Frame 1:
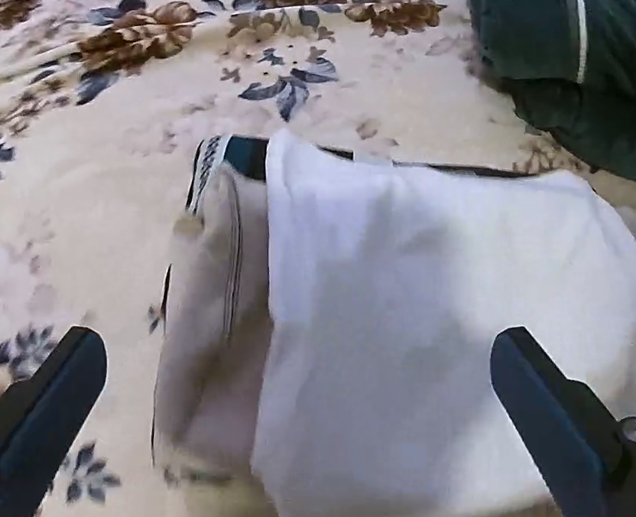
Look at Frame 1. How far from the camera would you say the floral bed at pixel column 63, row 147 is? I'd estimate 41.7 cm.
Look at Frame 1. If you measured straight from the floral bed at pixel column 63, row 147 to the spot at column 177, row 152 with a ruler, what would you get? ~12.6 cm
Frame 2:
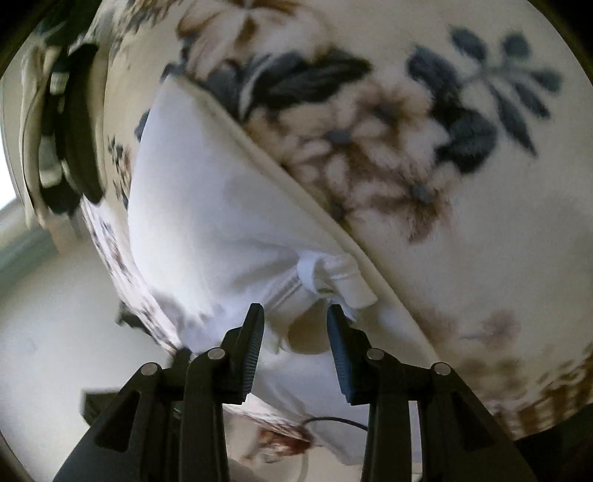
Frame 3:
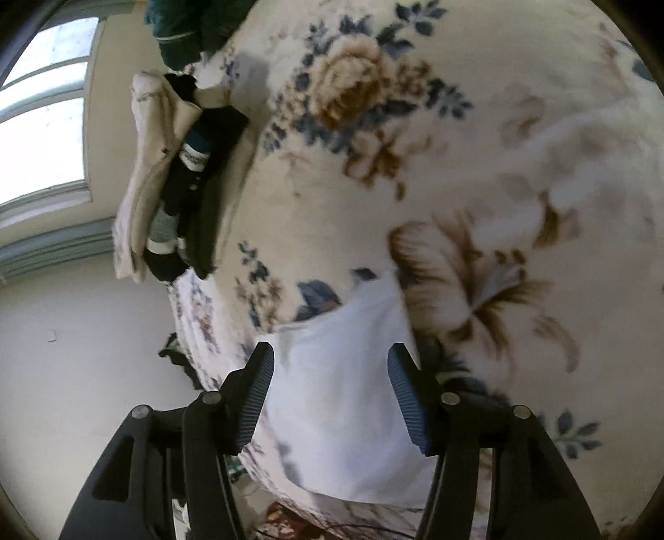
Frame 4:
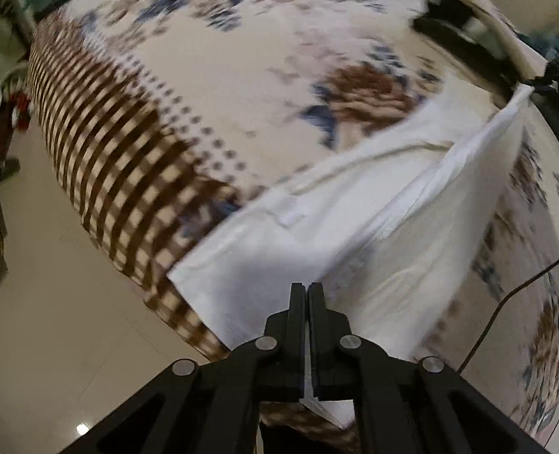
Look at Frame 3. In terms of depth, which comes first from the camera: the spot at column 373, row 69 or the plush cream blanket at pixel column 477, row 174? The nearer one is the plush cream blanket at pixel column 477, row 174.
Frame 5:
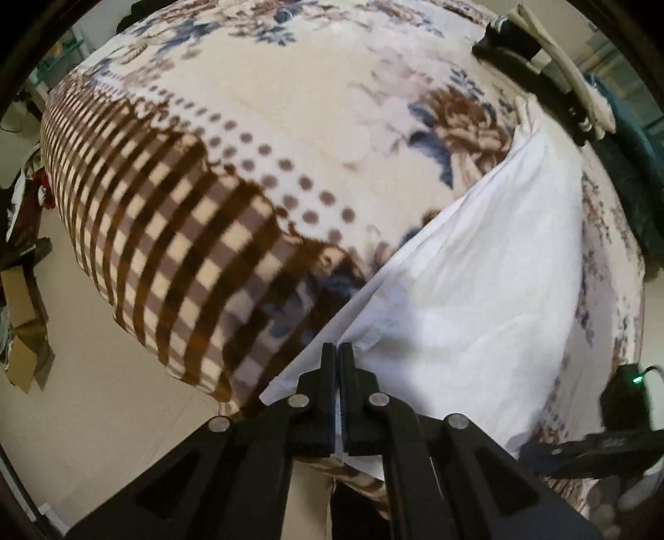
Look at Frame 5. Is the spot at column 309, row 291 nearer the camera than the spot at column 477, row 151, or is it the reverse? The spot at column 309, row 291, I think.
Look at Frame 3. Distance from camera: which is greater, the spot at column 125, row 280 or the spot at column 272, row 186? The spot at column 125, row 280 is the farther one.
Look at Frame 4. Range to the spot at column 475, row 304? That's 27.5 cm.
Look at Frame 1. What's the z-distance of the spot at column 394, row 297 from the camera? 21.3 cm from the camera.
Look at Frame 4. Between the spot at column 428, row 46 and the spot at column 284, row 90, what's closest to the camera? The spot at column 284, row 90, I think.
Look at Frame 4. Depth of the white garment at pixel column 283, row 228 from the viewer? About 25.8 cm from the camera.
